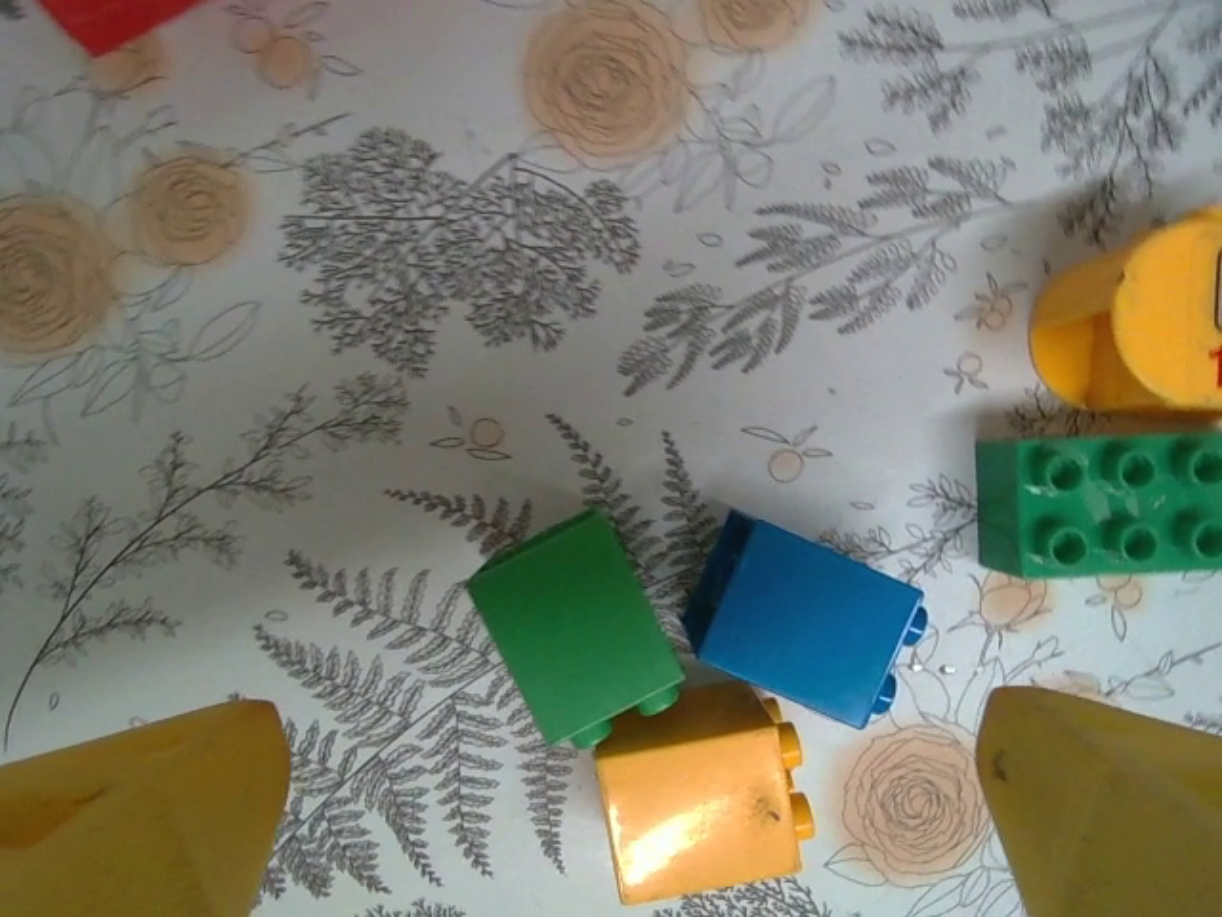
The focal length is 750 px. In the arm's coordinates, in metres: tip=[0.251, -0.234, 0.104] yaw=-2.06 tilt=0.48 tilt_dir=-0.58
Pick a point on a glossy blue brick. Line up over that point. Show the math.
Glossy blue brick: at (802, 621)
Where the gripper would land: (617, 637)
Error right in the image ≈ 0.038 m
Error up in the image ≈ 0.002 m
Image right, in the arm's axes = (cos(yaw), sin(yaw)) = (cos(-2.06), sin(-2.06)) = (-0.470, -0.883)
Image up, in the arm's axes = (-sin(yaw), cos(yaw)) = (0.883, -0.470)
Move = error right * image right + error up * image up = 0.038 * (-0.470, -0.883) + 0.002 * (0.883, -0.470) = (-0.016, -0.034) m
New position = tip + move = (0.251, -0.234) + (-0.016, -0.034) = (0.235, -0.268) m
Distance to move = sqrt((-0.016)^2 + (-0.034)^2) = 0.038 m
Already lined up (within 0.02 m)? 0.038 >= 0.02, so no
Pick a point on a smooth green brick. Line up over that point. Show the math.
Smooth green brick: at (573, 627)
Where the gripper would land: (617, 637)
Error right in the image ≈ -0.009 m
Error up in the image ≈ 0.002 m
Image right, in the arm's axes = (cos(yaw), sin(yaw)) = (cos(-2.06), sin(-2.06)) = (-0.470, -0.883)
Image up, in the arm's axes = (-sin(yaw), cos(yaw)) = (0.883, -0.470)
Move = error right * image right + error up * image up = -0.009 * (-0.470, -0.883) + 0.002 * (0.883, -0.470) = (0.006, 0.007) m
New position = tip + move = (0.251, -0.234) + (0.006, 0.007) = (0.257, -0.227) m
Distance to move = sqrt(0.006^2 + 0.007^2) = 0.009 m
Already lined up (within 0.02 m)? 0.009 < 0.02, so yes
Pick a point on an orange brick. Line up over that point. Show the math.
Orange brick: at (697, 793)
Where the gripper would land: (617, 637)
Error right in the image ≈ 0.015 m
Error up in the image ≈ -0.033 m
Image right, in the arm's axes = (cos(yaw), sin(yaw)) = (cos(-2.06), sin(-2.06)) = (-0.470, -0.883)
Image up, in the arm's axes = (-sin(yaw), cos(yaw)) = (0.883, -0.470)
Move = error right * image right + error up * image up = 0.015 * (-0.470, -0.883) + (-0.033) * (0.883, -0.470) = (-0.036, 0.002) m
New position = tip + move = (0.251, -0.234) + (-0.036, 0.002) = (0.215, -0.232) m
Distance to move = sqrt((-0.036)^2 + 0.002^2) = 0.036 m
Already lined up (within 0.02 m)? 0.036 >= 0.02, so no
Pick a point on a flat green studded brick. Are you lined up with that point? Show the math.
Flat green studded brick: at (1104, 501)
Where the gripper would land: (617, 637)
Error right in the image ≈ 0.109 m
Error up in the image ≈ 0.024 m
Image right, in the arm's axes = (cos(yaw), sin(yaw)) = (cos(-2.06), sin(-2.06)) = (-0.470, -0.883)
Image up, in the arm's axes = (-sin(yaw), cos(yaw)) = (0.883, -0.470)
Move = error right * image right + error up * image up = 0.109 * (-0.470, -0.883) + 0.024 * (0.883, -0.470) = (-0.030, -0.108) m
New position = tip + move = (0.251, -0.234) + (-0.030, -0.108) = (0.221, -0.342) m
Distance to move = sqrt((-0.030)^2 + (-0.108)^2) = 0.112 m
Lined up (within 0.02 m)? 0.112 >= 0.02, so no
